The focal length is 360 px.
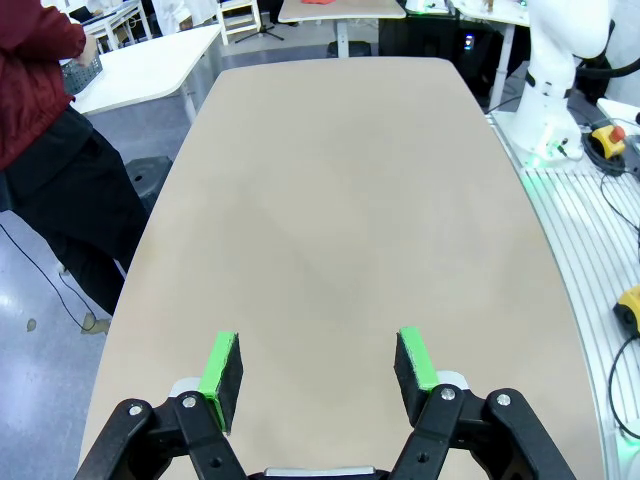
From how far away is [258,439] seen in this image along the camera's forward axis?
32.5 centimetres

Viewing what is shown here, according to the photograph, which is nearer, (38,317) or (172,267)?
(172,267)

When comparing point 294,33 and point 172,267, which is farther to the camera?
point 294,33

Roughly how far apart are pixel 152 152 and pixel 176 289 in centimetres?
211.2

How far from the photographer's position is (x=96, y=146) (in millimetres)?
678

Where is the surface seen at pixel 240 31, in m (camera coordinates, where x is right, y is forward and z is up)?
(-0.871, 3.477, 2.380)

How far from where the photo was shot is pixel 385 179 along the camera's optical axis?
0.54 meters

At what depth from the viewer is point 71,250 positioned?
82.7 cm

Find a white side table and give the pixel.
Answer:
(141, 65)

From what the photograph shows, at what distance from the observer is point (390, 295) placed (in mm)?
418

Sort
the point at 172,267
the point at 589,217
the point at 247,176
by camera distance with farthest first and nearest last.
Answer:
the point at 589,217, the point at 247,176, the point at 172,267

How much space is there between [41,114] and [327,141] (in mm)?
569

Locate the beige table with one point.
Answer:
[340,221]

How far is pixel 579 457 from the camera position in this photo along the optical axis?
266 millimetres

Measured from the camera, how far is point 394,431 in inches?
12.64

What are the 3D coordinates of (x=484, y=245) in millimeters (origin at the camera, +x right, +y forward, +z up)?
(221, 450, 1)

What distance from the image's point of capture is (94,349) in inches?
52.91

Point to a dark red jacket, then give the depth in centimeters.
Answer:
(35, 90), 49.2 centimeters

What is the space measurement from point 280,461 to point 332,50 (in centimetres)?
237.6

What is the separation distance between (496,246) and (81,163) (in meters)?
0.80
